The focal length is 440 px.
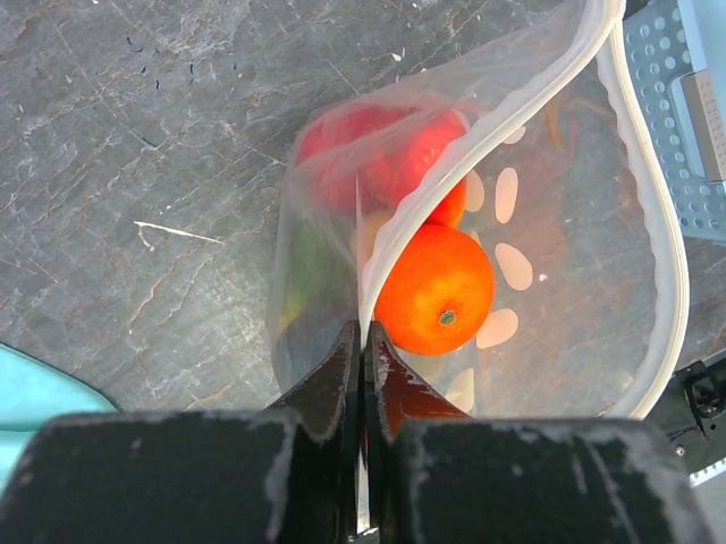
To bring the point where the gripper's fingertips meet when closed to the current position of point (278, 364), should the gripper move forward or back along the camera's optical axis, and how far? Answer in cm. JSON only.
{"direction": "forward", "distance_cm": 21.3}

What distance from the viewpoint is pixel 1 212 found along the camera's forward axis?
32.2cm

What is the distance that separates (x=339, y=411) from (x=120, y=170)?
0.33 metres

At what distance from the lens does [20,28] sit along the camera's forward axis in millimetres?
307

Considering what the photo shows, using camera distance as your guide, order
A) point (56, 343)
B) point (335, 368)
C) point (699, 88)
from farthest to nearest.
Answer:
point (56, 343)
point (699, 88)
point (335, 368)

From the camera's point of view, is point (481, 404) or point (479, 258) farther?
point (481, 404)

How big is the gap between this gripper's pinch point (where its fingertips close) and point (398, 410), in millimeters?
72

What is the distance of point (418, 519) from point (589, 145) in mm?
416

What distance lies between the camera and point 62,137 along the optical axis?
12.61 inches

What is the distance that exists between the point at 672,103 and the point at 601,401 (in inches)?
10.45

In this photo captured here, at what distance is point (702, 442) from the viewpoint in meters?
0.43

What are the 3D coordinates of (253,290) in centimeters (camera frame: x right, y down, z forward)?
(-9.4, 1.6, 35.7)

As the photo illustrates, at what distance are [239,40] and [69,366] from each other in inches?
11.22

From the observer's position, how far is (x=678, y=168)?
0.36 metres

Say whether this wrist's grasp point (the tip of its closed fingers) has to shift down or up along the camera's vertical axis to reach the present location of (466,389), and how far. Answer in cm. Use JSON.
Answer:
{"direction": "down", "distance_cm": 8.6}

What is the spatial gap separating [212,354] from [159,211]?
0.395ft

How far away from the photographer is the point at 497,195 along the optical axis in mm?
375

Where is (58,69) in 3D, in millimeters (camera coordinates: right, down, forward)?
(-223, -145, 314)

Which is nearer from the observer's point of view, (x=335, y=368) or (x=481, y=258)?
(x=335, y=368)

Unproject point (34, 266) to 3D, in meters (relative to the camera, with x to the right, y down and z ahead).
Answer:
(-0.253, -0.003, 0.330)

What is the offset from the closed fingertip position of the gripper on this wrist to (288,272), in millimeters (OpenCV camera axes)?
(-62, -18, 201)

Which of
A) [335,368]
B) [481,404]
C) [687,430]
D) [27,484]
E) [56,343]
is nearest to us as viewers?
[27,484]

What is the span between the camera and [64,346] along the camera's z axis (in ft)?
1.12

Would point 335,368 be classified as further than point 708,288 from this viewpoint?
No

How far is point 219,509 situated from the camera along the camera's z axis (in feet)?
0.10

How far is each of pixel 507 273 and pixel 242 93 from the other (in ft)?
0.86

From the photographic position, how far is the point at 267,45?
0.33m
